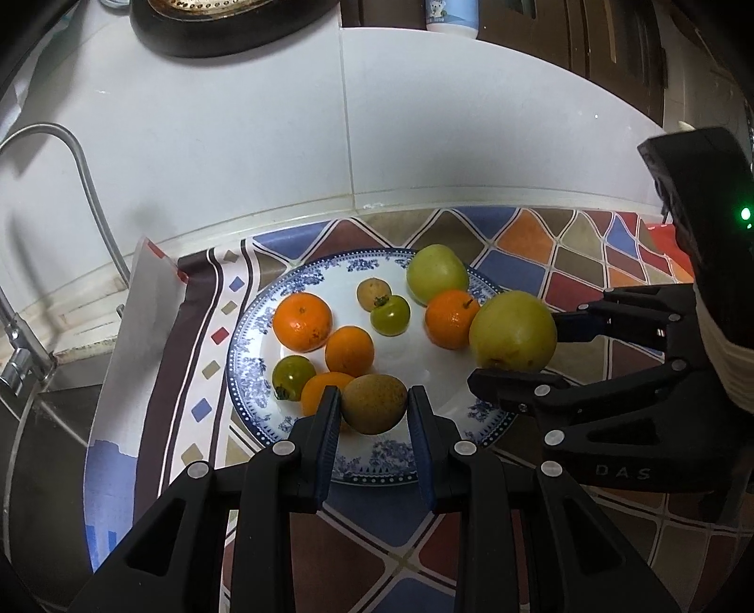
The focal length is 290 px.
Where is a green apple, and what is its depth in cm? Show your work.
Position in the image: (436, 271)
Opposite edges: (407, 282), (462, 262)
Apparent span = √((462 − 407)² + (282 − 262)²) = 59 px
Actual span ≈ 4.5 cm
Distance from the camera = focal length × actual span / apparent span = 290 × 4.5 / 59 = 22.1 cm
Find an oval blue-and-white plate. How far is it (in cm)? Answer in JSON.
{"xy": [365, 460], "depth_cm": 13.5}
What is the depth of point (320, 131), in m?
0.23
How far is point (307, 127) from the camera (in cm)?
22.7
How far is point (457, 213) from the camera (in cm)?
29.1
